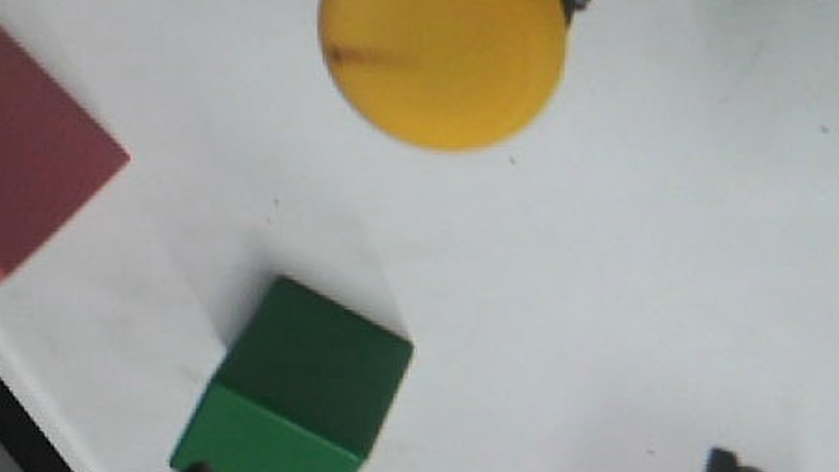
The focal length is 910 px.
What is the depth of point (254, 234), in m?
0.266
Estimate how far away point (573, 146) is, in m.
0.218
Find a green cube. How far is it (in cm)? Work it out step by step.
Position in the image: (293, 405)
Opposite edges: (221, 367), (371, 446)
Size in the image = √((371 − 221)² + (446 − 367)²) = 170 px
Actual size ≈ 4.5 cm
Depth = focal length × actual size ÷ size in the image = 910 × 4.5 ÷ 170 = 24.1 cm
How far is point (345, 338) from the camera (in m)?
0.261
